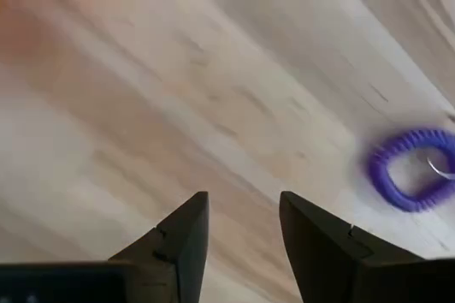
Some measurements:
Q: Determine if the end effector, advanced 4 inches along its pointing direction, would still be short of the purple spring keychain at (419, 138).
A: Nope.
Q: In the photo, does the purple spring keychain appear to the left of the hand?
A: Nope.
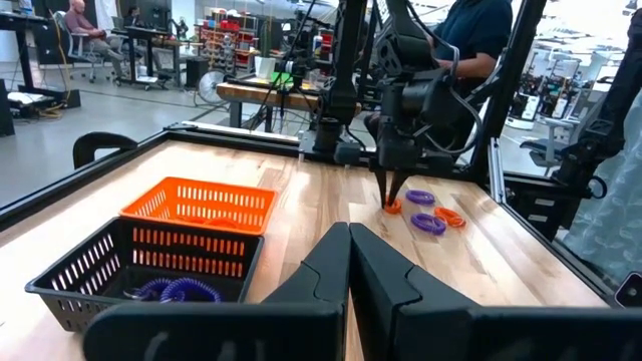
Q: Determine if the end effector, advanced 3 inches along its pointing direction, would still be short of the purple coil at (186, 289).
A: Yep.
Q: In the photo, does the purple coil at (186, 289) appear to the left of the hand?
A: Yep.
